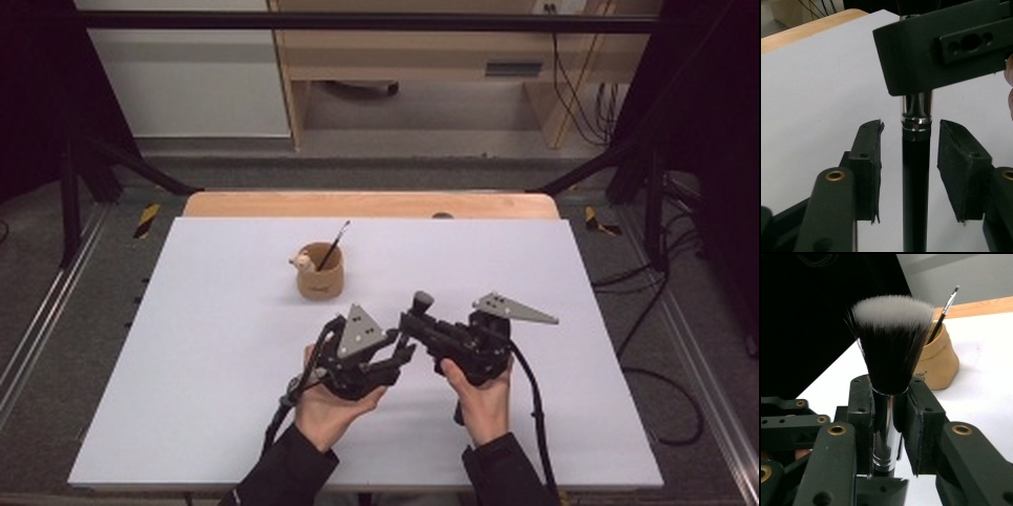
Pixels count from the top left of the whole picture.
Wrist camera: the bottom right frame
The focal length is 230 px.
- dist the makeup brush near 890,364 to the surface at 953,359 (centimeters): 27
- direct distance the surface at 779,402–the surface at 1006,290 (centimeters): 155
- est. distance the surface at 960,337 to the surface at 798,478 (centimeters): 39
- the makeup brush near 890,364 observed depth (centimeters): 8
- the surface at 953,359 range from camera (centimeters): 33
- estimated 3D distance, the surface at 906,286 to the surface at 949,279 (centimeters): 27
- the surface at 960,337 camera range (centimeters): 41
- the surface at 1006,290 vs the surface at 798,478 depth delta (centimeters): 132
